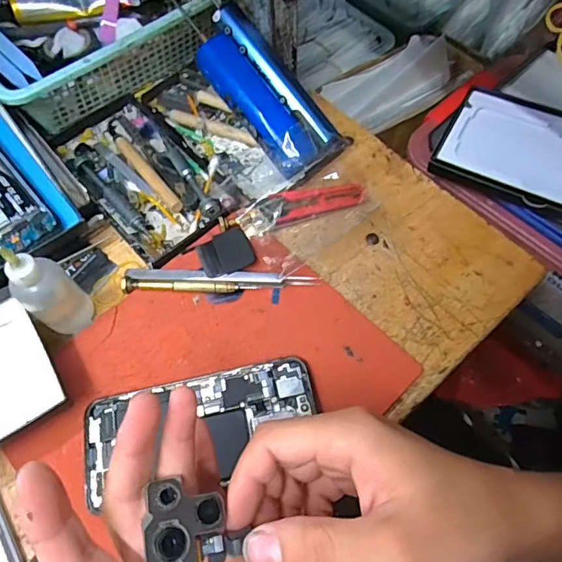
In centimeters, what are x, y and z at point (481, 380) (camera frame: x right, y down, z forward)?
(32.3, 16.0, 79.5)

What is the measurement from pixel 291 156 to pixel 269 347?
161 mm

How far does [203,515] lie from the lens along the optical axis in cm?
22.5

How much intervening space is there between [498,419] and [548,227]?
58.1 centimetres

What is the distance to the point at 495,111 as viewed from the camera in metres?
0.459

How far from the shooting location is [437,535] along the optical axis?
205 millimetres

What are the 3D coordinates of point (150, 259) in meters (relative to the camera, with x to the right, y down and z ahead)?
(-0.107, -0.017, 0.405)

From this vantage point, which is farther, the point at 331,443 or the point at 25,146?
the point at 25,146

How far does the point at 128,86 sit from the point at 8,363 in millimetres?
278

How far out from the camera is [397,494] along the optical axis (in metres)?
0.214

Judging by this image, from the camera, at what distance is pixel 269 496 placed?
252 mm

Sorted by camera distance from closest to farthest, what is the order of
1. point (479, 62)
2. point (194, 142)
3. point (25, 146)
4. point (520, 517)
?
point (520, 517), point (25, 146), point (194, 142), point (479, 62)

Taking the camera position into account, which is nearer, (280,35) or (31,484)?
(31,484)

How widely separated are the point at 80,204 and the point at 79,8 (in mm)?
196

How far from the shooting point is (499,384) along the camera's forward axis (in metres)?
0.783

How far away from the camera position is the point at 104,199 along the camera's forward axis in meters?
0.425

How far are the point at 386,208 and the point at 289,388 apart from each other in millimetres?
181

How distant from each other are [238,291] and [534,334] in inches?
13.96

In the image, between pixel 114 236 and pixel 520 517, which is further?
pixel 114 236

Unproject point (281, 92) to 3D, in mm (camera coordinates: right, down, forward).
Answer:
(0, -164, 429)

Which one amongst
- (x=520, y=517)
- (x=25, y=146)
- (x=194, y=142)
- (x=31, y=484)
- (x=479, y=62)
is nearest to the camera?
(x=31, y=484)

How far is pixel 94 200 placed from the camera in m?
0.427

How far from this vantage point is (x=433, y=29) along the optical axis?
2.046ft
